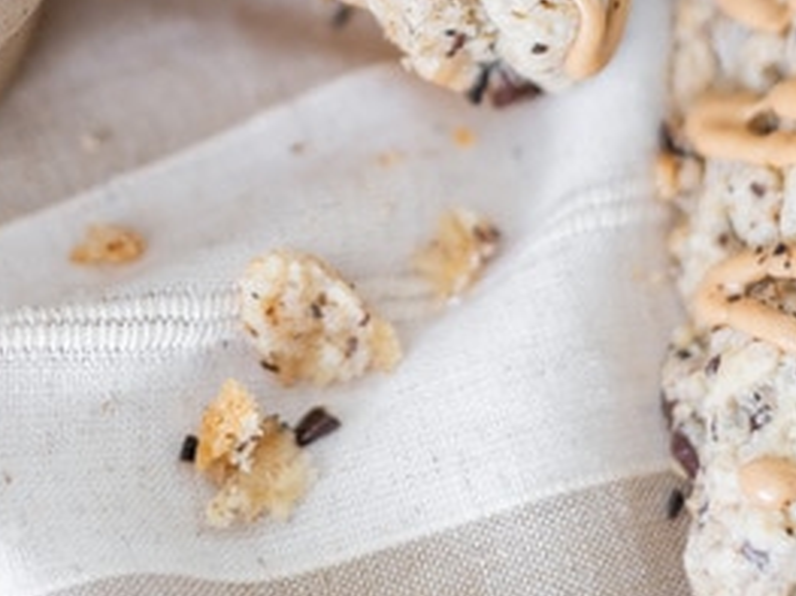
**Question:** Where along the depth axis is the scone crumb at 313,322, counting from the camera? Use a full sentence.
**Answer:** The camera sees the scone crumb at 313,322 at a depth of 17.0 in.

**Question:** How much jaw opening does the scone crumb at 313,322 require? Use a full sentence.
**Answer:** The real-world width of the scone crumb at 313,322 is close to 0.6 in.

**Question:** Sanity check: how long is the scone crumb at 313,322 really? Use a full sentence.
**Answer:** The estimated length of the scone crumb at 313,322 is 0.9 in.

